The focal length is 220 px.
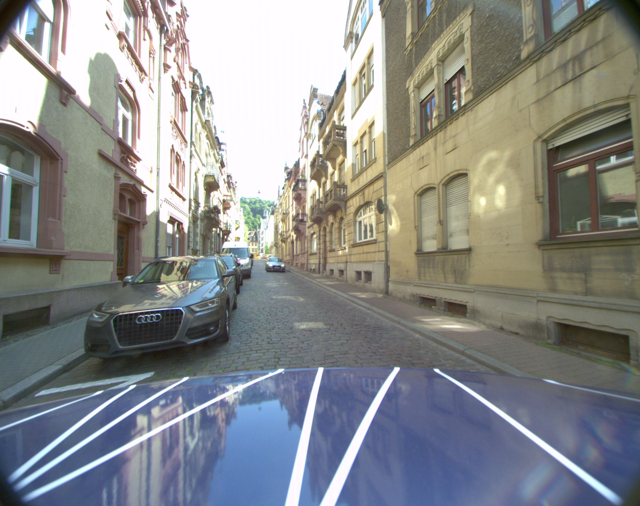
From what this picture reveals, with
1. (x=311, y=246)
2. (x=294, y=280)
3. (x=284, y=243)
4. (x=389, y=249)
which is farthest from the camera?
(x=284, y=243)

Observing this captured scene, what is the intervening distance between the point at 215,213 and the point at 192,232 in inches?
123

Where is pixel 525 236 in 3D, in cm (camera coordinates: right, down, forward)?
(378, -35, 416)

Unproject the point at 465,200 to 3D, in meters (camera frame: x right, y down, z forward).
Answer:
(3.59, -1.37, 5.59)

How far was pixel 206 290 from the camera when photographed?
3.98 metres

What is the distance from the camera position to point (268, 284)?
510 inches

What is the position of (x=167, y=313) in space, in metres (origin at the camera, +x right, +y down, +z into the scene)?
(-2.13, 0.80, 3.11)

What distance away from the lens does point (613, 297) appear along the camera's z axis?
123 inches

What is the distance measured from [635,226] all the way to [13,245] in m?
10.8

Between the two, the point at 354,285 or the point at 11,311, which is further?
the point at 354,285

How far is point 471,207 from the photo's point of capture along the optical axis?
5295 millimetres

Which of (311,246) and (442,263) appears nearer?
(442,263)

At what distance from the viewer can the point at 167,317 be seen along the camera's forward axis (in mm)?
3039

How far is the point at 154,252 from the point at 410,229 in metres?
10.2

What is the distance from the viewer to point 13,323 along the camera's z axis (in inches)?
155

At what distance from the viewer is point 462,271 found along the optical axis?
17.7 ft

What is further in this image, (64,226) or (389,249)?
(389,249)

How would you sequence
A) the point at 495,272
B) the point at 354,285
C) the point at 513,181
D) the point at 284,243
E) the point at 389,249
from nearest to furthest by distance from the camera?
the point at 513,181 → the point at 495,272 → the point at 389,249 → the point at 354,285 → the point at 284,243

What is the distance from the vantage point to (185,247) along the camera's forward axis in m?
13.5

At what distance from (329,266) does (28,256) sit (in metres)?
12.8

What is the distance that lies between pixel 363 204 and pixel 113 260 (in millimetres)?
9436

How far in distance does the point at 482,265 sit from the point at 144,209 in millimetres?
11200

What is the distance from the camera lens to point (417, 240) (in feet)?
23.1
